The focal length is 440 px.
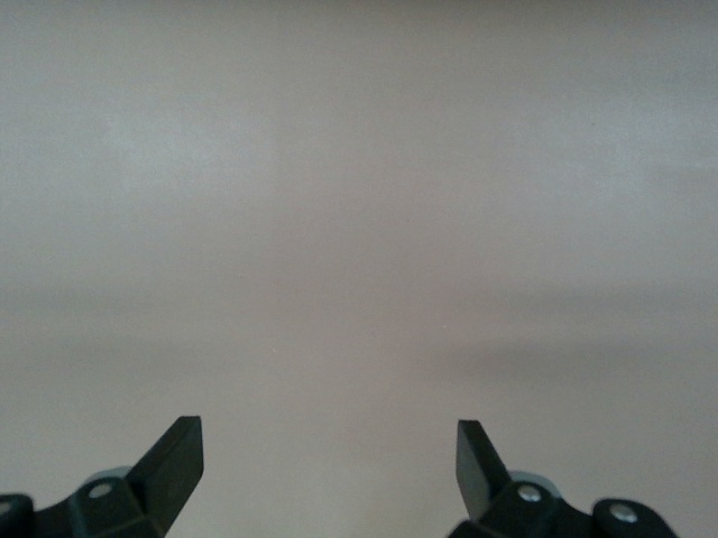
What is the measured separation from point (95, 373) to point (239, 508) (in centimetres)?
27.0

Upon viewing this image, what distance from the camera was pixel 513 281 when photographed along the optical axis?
53.9 cm

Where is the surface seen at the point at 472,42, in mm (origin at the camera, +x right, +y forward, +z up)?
(128, 497, 264)

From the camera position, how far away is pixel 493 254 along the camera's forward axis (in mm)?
535

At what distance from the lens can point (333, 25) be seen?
19.63 inches

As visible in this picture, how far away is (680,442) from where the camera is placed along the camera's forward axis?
1.846 feet

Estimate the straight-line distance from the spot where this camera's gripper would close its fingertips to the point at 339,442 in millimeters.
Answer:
451

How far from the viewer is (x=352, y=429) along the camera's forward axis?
22.73 inches

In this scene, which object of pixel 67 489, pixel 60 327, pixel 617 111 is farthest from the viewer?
pixel 67 489

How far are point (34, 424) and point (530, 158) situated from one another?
741 mm

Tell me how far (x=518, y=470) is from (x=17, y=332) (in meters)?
0.692

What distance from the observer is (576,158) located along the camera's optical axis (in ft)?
1.686

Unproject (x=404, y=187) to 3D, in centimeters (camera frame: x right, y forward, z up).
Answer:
(5.1, 52.6, 10.1)

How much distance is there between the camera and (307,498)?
0.596 metres

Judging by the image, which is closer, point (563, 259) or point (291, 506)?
point (563, 259)

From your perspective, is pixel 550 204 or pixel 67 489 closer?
pixel 550 204

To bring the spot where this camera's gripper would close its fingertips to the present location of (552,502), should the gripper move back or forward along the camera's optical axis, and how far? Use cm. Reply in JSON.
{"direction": "back", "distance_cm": 6.3}

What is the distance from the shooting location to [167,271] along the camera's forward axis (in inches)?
21.71

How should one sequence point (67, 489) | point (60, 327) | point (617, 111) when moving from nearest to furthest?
1. point (617, 111)
2. point (60, 327)
3. point (67, 489)

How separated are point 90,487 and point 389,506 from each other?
1.863 ft

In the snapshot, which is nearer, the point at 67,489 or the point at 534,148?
the point at 534,148

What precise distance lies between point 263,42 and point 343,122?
132 mm

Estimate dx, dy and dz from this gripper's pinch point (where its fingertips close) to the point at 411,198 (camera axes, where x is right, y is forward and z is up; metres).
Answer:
(0.071, 0.364, 0.147)

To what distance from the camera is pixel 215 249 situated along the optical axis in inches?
21.46

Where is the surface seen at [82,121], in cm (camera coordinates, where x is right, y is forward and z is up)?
(-34.1, 52.5, 18.2)

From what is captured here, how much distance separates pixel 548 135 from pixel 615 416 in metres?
0.371

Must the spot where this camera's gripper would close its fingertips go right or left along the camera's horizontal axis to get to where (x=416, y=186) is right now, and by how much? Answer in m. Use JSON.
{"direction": "right", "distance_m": 0.077}
